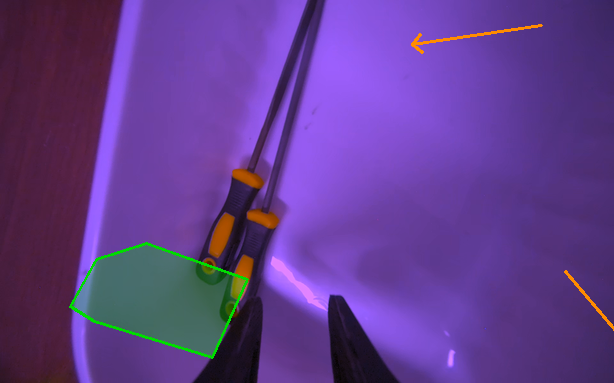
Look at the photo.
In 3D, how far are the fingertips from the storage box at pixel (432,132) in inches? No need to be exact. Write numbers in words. four inches
